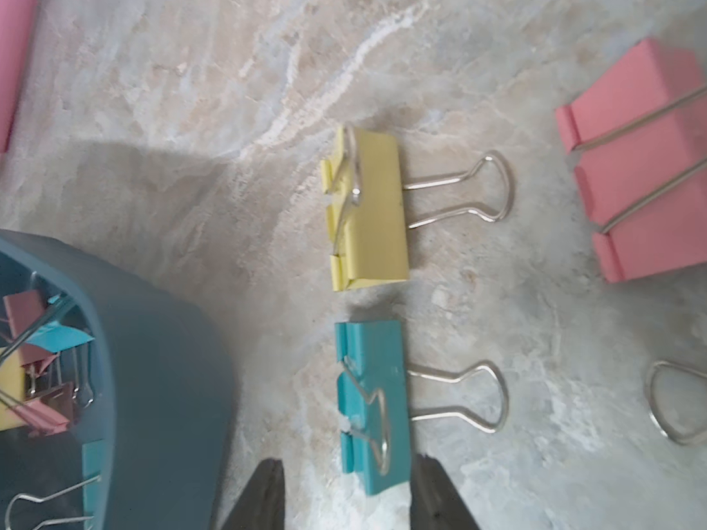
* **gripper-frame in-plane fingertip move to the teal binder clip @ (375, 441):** 1 centimeter to the right and 3 centimeters down
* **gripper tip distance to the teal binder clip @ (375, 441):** 5 centimeters
